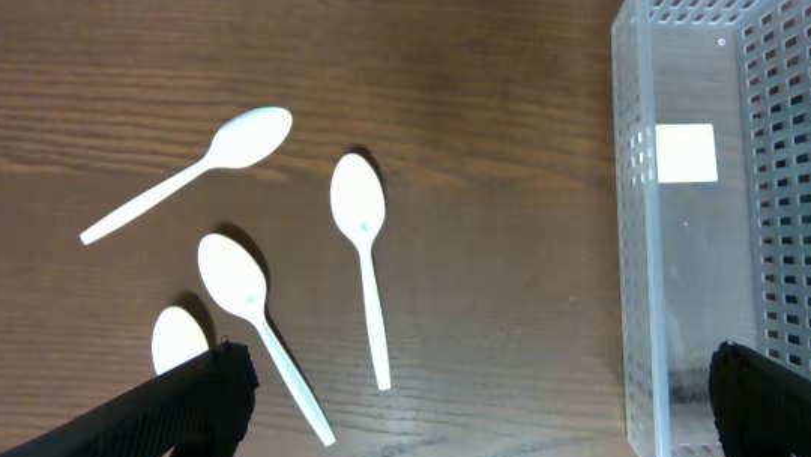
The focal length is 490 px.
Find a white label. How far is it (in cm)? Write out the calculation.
Position in the image: (685, 139)
Edge pixels: (685, 126), (687, 183)
Apparent size = sqrt((687 - 685)^2 + (183 - 126)^2) = 57 px
Real size ≈ 4.5 cm
Distance from the camera = focal length * real size / apparent size = 490 * 4.5 / 57 = 38.7 cm
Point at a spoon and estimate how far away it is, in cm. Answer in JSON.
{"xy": [251, 136], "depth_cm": 35.8}
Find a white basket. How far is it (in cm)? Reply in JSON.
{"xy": [745, 269], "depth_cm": 36.8}
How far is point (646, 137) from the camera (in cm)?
29.2
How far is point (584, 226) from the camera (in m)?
0.37
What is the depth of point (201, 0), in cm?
37.0
